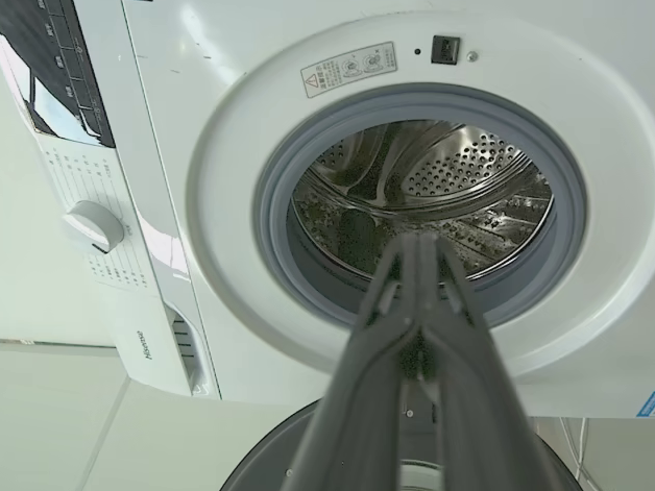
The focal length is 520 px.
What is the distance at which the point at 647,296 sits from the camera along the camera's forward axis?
1.742ft

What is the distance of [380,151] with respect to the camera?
2.982 feet

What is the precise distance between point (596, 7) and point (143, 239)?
468 millimetres

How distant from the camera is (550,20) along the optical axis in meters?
0.354

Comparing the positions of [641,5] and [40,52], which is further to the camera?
[40,52]

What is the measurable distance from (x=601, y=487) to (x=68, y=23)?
1307 mm

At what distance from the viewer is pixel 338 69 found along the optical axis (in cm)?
42.4

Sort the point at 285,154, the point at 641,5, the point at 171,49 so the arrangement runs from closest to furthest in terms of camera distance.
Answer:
the point at 641,5 < the point at 171,49 < the point at 285,154

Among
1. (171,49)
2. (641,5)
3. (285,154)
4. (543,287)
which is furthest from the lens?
(543,287)

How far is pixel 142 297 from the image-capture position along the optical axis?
2.051ft

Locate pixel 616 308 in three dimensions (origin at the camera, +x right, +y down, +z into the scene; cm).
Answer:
(33.1, 7.3, 55.6)

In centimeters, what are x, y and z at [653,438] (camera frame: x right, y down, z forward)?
(60.9, 36.8, 90.2)

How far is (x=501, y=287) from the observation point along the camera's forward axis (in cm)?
62.0

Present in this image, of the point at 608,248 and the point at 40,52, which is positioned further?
the point at 608,248

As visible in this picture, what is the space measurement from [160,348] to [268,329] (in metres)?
0.138

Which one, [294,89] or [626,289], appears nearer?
[294,89]

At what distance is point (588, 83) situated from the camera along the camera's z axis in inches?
15.74

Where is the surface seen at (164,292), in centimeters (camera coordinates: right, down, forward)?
(-18.0, 5.1, 61.4)

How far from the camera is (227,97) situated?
1.435 feet

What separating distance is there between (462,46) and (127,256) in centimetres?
40.6

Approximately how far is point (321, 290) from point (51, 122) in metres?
0.313

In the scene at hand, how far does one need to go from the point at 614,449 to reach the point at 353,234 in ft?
2.512

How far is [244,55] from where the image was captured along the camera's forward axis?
407 millimetres
